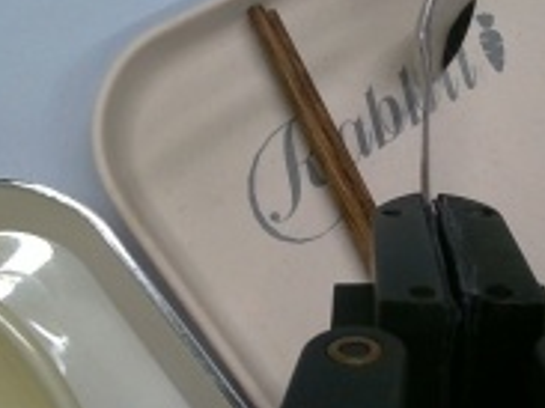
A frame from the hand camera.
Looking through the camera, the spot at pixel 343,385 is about 7 cm away.
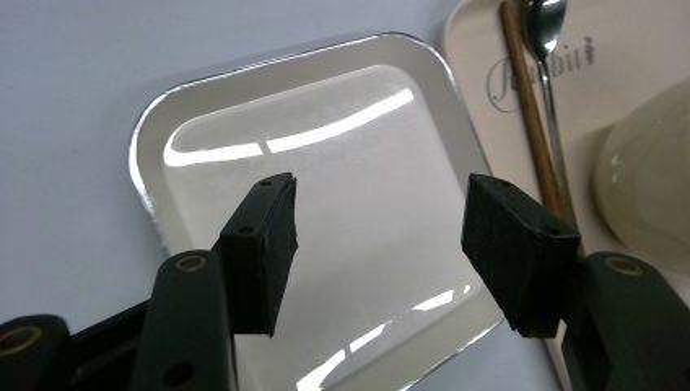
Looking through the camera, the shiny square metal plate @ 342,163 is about 17 cm away.
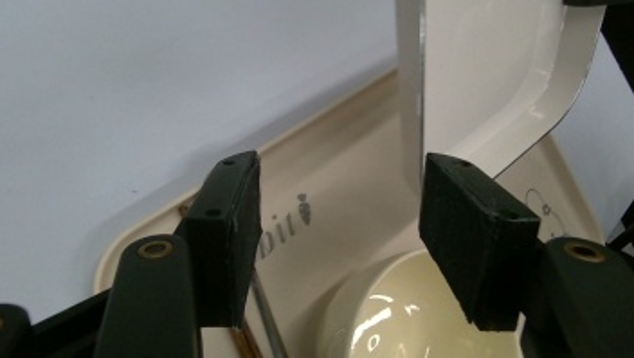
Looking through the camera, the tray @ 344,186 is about 27 cm away.
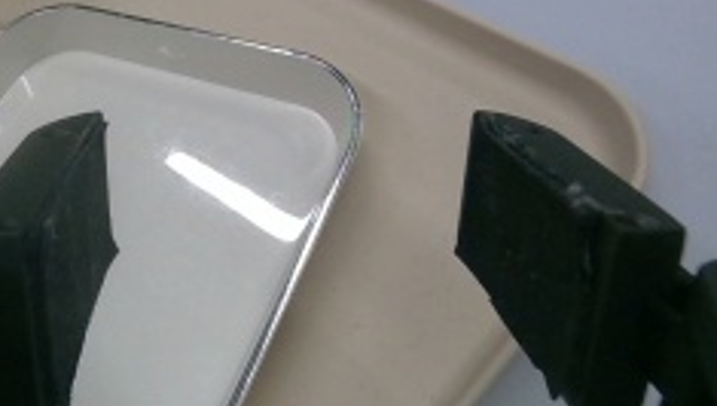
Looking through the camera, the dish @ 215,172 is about 21 cm away.
